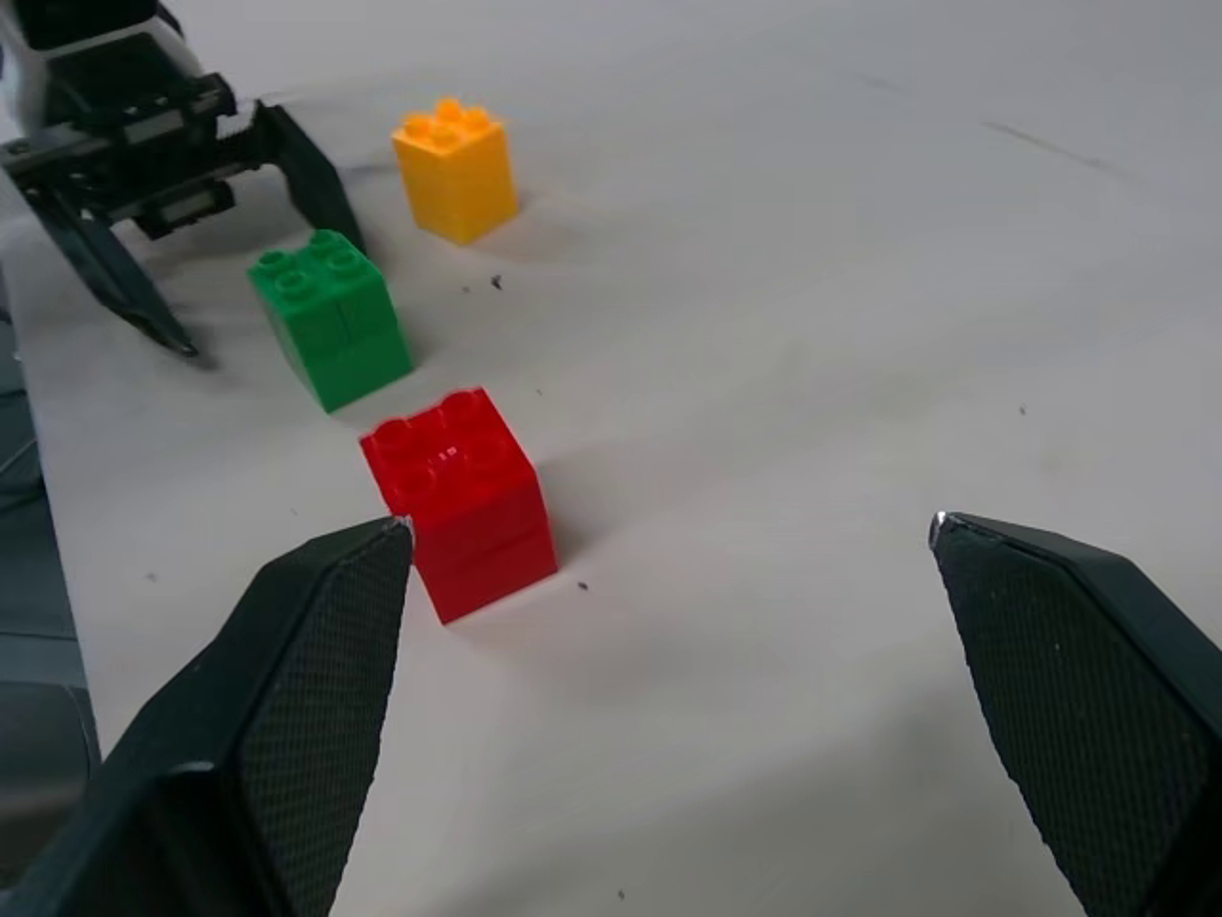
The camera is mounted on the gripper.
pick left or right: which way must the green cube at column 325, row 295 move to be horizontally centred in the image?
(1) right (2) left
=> 1
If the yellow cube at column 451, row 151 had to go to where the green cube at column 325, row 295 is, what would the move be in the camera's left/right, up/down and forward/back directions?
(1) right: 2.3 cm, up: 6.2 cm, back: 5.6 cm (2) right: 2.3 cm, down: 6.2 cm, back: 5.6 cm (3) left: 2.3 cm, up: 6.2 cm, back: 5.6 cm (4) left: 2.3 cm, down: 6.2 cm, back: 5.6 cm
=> 4
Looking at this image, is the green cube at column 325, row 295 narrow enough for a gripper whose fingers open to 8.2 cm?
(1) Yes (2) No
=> 1
